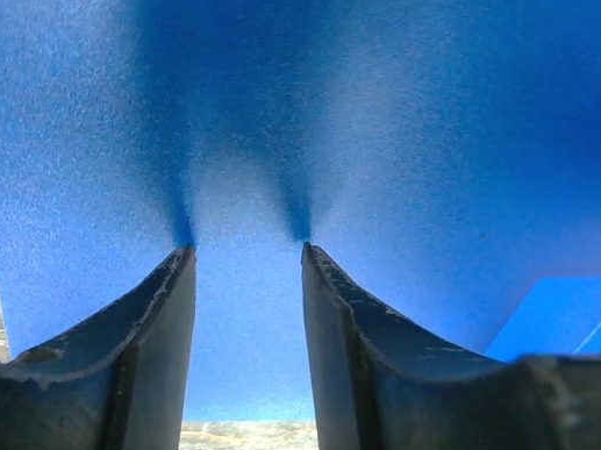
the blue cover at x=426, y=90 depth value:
13.3 cm
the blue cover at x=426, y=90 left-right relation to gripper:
right
